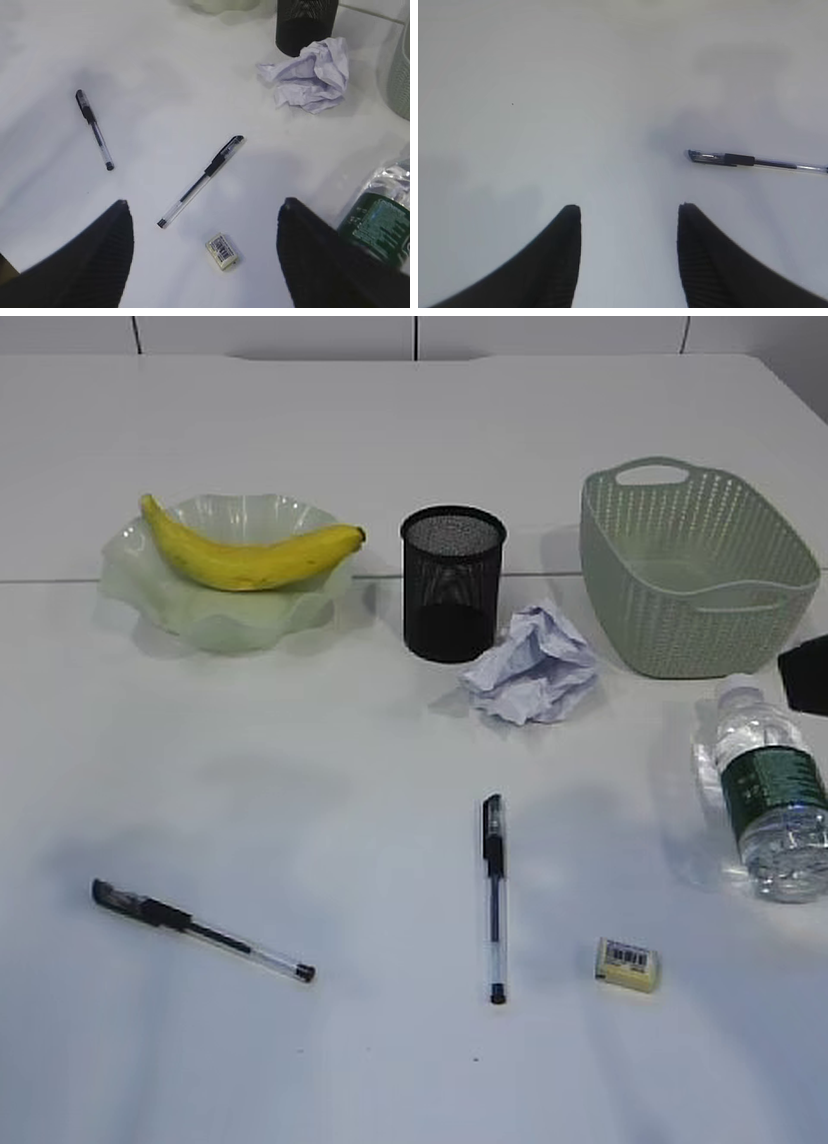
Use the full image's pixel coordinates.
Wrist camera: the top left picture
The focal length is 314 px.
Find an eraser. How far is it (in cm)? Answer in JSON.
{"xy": [221, 251], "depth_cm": 33.4}
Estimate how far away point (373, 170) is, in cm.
36.7
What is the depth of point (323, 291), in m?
0.08
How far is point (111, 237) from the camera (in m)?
0.10
